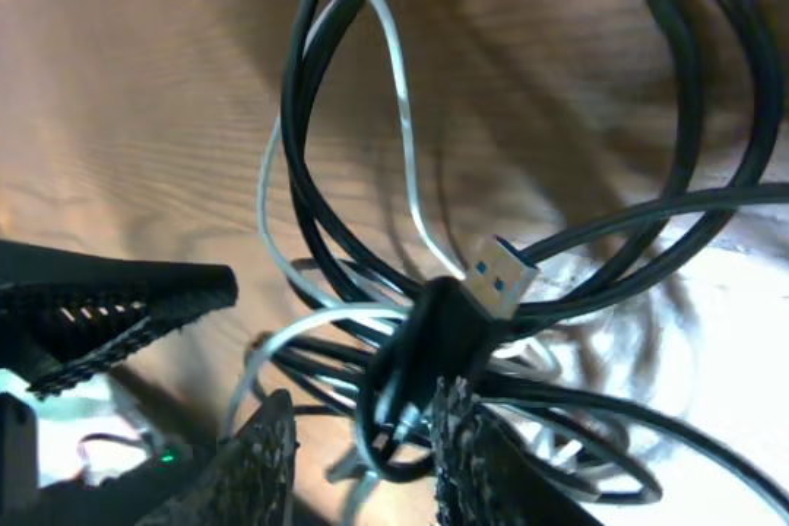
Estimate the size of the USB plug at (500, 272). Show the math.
Actual span ≈ 1.4 cm
Opposite edges: (481, 305), (514, 250)
Span in pixels = √((514 - 481)² + (305 - 250)²) = 64 px
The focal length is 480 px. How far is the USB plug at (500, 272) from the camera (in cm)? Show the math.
Distance = focal length × actual span / span in pixels = 480 × 1.4 / 64 = 10.5 cm
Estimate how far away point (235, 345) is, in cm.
32.6
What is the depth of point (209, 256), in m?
0.31
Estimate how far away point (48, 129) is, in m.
0.46
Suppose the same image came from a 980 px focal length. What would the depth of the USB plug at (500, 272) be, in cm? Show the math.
Distance = focal length × actual span / span in pixels = 980 × 1.4 / 64 = 21.4 cm
